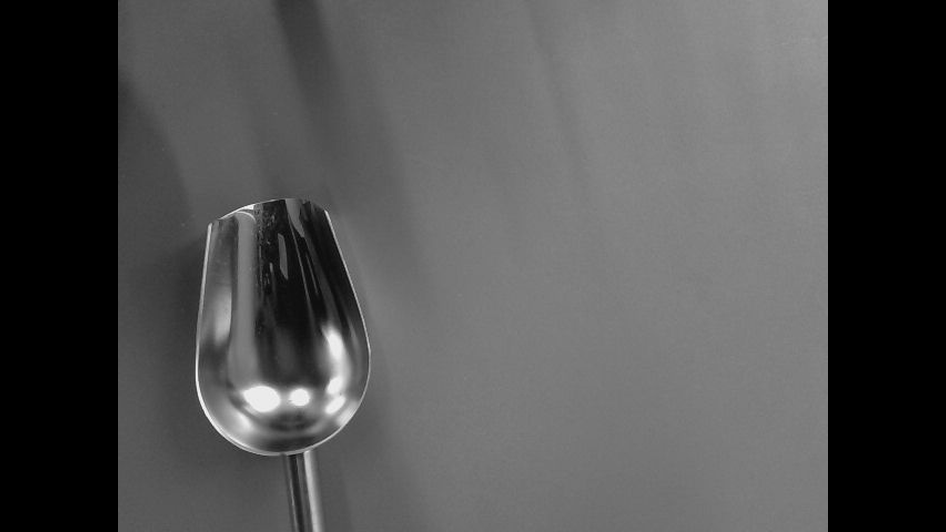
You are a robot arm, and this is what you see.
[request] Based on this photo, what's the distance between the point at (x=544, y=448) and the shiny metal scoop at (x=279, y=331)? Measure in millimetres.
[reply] 188 millimetres
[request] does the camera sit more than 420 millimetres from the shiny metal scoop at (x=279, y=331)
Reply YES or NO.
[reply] NO
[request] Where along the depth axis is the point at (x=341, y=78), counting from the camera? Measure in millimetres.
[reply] 323 millimetres
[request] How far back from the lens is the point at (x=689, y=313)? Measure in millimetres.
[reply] 347 millimetres
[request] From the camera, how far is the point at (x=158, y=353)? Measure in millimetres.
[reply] 326 millimetres
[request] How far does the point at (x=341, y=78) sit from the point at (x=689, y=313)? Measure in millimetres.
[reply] 275 millimetres
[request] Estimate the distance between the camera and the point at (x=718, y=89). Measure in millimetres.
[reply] 339 millimetres
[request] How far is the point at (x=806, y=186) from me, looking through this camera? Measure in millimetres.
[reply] 347 millimetres
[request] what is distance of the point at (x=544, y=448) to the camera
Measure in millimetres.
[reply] 346 millimetres
